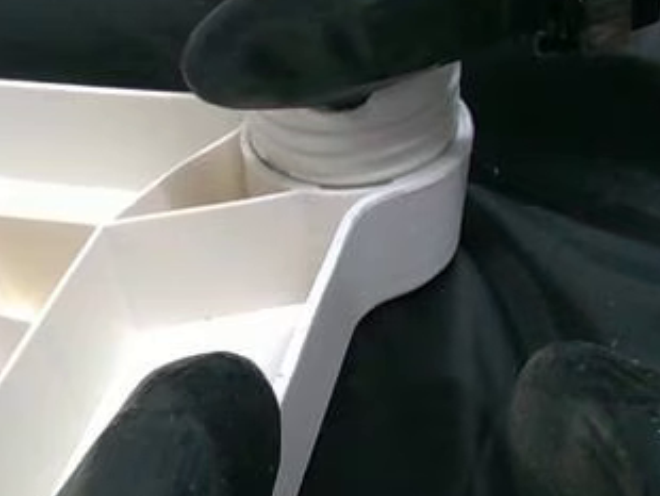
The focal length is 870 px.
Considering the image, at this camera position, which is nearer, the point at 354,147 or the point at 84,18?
the point at 354,147

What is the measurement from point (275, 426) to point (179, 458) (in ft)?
0.120

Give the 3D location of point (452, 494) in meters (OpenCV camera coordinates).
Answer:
(0.021, 0.043, 0.147)

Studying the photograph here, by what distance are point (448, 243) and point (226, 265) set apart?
0.158 feet

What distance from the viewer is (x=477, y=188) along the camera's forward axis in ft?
0.728

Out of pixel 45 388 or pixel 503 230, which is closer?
pixel 45 388

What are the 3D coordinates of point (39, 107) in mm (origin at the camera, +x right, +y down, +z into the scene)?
(-70, -34, 212)

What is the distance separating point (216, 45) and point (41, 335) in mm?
61

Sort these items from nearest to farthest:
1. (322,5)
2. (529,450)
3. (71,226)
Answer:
(529,450) < (322,5) < (71,226)

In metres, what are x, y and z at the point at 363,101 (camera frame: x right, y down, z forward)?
(0.006, -0.027, 0.164)

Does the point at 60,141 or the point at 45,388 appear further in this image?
the point at 60,141

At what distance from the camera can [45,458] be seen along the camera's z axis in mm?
146

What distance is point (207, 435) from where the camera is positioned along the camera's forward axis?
7.5 centimetres

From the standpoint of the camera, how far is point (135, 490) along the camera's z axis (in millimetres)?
66

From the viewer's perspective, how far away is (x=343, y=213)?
0.563 ft

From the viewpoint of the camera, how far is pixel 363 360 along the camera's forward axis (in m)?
0.175

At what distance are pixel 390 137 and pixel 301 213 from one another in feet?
0.075

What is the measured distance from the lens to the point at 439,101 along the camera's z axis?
0.173 m

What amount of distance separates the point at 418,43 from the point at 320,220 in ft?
0.136

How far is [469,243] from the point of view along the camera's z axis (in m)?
0.201

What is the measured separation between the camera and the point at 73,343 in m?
0.162

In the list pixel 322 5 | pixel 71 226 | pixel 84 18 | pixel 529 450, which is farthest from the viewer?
pixel 84 18

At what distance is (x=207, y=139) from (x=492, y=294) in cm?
7.5
